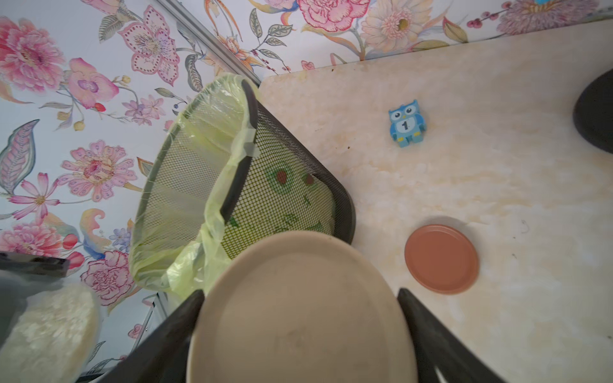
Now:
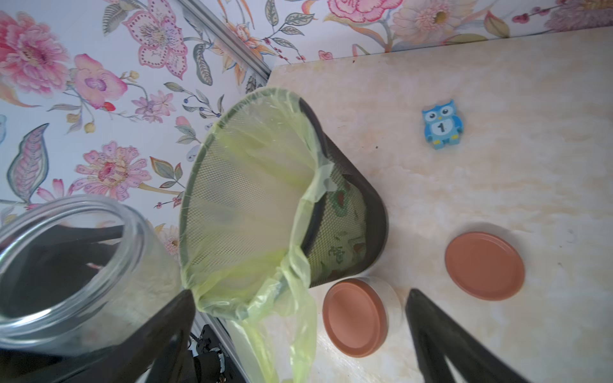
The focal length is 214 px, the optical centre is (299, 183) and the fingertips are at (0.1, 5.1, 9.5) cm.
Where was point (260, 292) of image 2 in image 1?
[180, 255]
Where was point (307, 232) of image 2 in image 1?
[227, 195]
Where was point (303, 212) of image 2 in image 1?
[227, 177]
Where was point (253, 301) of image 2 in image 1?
[173, 264]
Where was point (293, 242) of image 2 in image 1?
[212, 202]
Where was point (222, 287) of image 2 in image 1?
[164, 264]
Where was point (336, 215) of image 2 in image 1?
[275, 191]
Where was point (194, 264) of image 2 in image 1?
[145, 244]
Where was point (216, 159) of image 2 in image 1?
[183, 148]
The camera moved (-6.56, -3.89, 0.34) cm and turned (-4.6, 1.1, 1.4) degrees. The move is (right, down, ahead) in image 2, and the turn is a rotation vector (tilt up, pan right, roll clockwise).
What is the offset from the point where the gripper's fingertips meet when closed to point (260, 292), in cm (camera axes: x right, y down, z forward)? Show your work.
In image 1: (180, 255)
Lens distortion: small
Without the rotation = (180, 255) rotated by (4.6, -1.1, -1.4) degrees = (179, 240)
Disparity in x = 179 − 260 = -81 px
Pixels from centre = 179 − 299 = -120 px
Depth = (focal length × move right − pixels from centre × move ahead) ÷ disparity = (214 × (-6.56) − (-120) × 0.34) ÷ (-81) = (-1403.84 − (-40.8)) ÷ (-81) = -1363.04 ÷ (-81) = 16.8 cm
Right of the camera ≈ -3.0 cm
Down from the camera ≈ 8.0 cm
From the fingertips = (right, down, depth) − fingertips = (-3.0, 8.0, 16.8) − (0.1, 5.1, 9.5) = (-3.1, 2.9, 7.3) cm
Between the fingers? no
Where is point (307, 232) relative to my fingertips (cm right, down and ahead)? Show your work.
In image 1: (227, 195)
Lens distortion: small
Without the rotation = (227, 195) rotated by (4.6, -1.1, -1.4) degrees = (223, 180)
Disparity in x = 223 − 307 = -84 px
Pixels from centre = 223 − 299 = -76 px
Depth = (focal length × move right − pixels from centre × move ahead) ÷ disparity = (214 × (-6.56) − (-76) × 0.34) ÷ (-84) = (-1403.84 − (-25.84)) ÷ (-84) = -1378 ÷ (-84) = 16.4 cm
Right of the camera ≈ 0.6 cm
Down from the camera ≈ 3.4 cm
From the fingertips = (right, down, depth) − fingertips = (0.6, 3.4, 16.4) − (0.1, 5.1, 9.5) = (0.5, -1.7, 6.9) cm
Between the fingers? no
